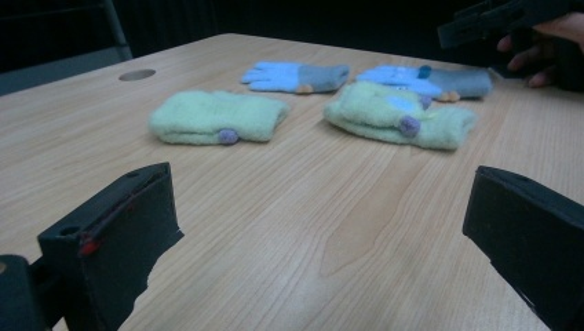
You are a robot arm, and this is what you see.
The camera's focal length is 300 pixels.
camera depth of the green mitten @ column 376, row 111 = 0.24 meters
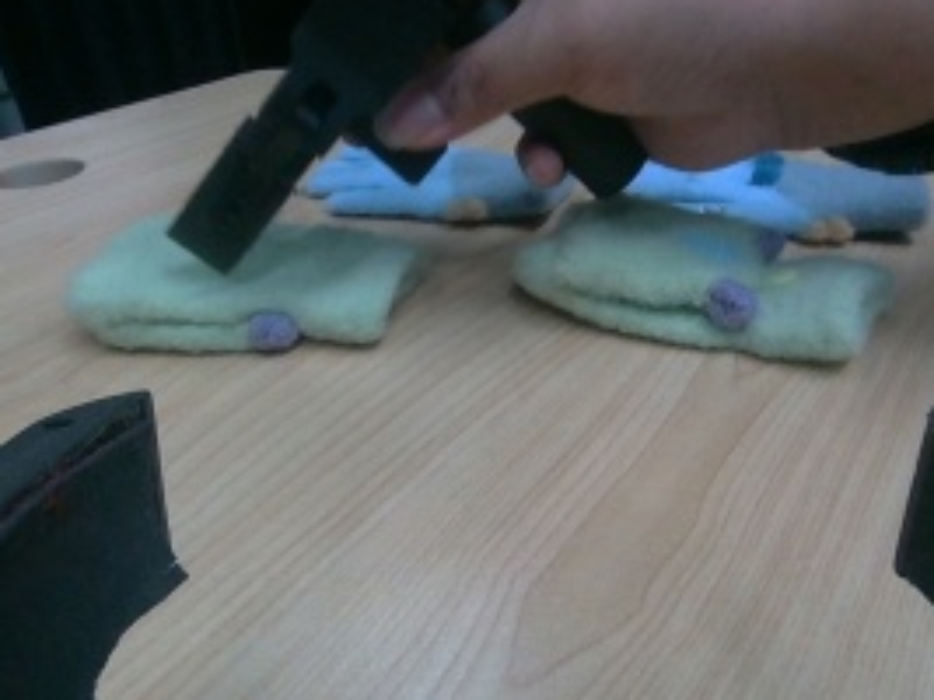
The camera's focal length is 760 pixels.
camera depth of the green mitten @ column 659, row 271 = 0.24 meters
